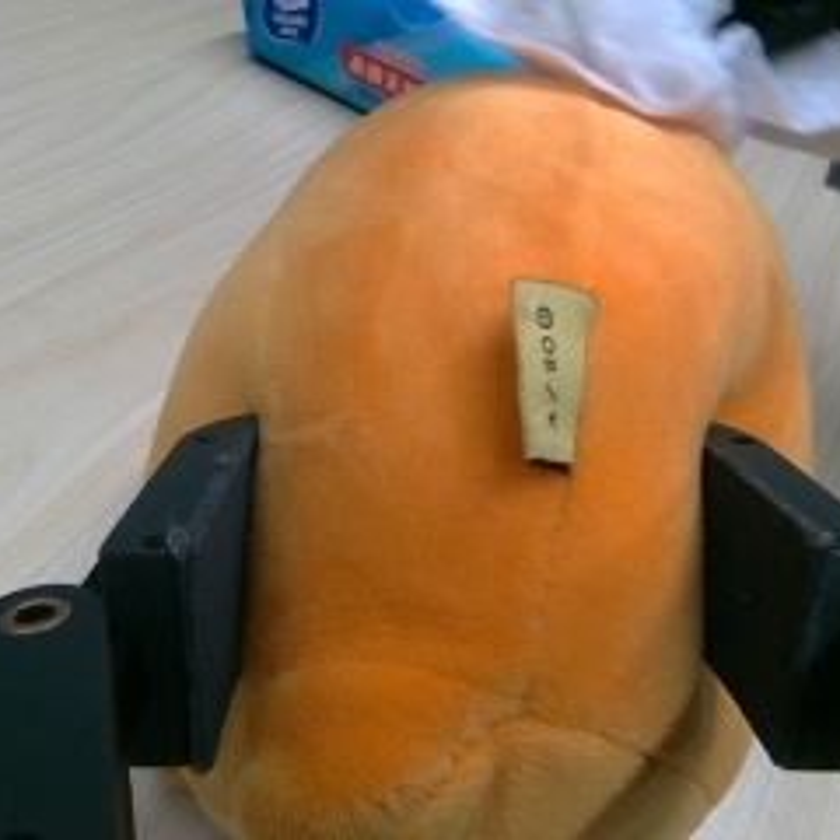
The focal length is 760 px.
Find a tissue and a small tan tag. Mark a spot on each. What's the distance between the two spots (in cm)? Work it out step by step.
Tissue: pixel (736, 68), depth ≈ 12.2 cm
Small tan tag: pixel (554, 372), depth ≈ 7.8 cm
Offset in the image plane ≈ 6.5 cm
Depth offset = 12.2 - 7.8 = 4.4 cm
Distance = sqrt(offset in the image plane^2 + depth offset^2) = sqrt(6.5^2 + 4.4^2) = 7.8 cm
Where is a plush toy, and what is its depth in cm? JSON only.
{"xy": [477, 435], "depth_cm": 7.8}
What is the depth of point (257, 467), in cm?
8.8
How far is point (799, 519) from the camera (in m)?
0.07
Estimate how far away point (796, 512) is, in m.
0.07
